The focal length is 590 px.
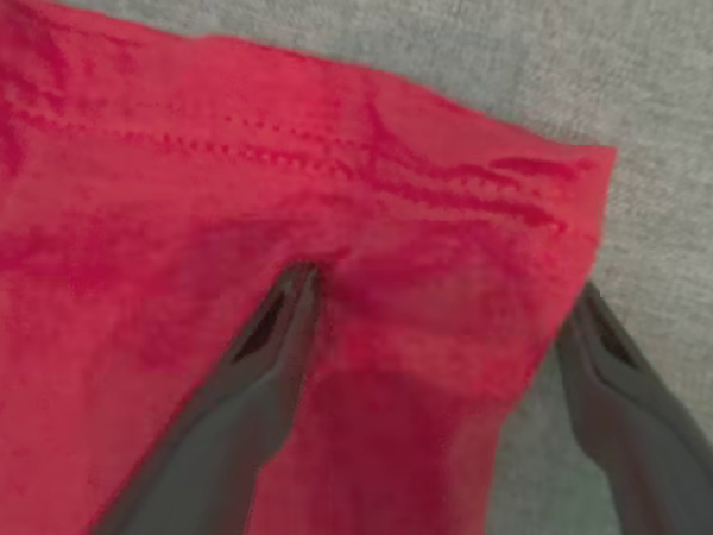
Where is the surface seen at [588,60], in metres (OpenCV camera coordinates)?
(0.044, -0.039, 0.104)

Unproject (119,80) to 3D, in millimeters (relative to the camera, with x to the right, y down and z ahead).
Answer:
(-47, -37, 117)

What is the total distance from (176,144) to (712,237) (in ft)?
0.335

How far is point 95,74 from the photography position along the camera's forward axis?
0.386 feet

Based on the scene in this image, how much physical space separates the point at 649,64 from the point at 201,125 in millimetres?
86

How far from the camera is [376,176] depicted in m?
0.107

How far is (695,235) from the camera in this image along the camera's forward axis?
0.331 ft

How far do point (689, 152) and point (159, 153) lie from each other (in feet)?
0.330

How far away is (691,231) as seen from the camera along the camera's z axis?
10.1cm

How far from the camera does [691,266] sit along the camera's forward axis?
0.101 meters

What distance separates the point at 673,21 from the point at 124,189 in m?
0.110

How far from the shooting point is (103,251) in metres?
0.118

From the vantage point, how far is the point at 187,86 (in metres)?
0.115

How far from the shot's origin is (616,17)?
0.103 metres

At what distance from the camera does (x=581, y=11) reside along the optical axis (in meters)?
0.104

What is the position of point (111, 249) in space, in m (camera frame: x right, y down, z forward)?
(-0.048, -0.004, 0.118)

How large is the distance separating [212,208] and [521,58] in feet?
0.215
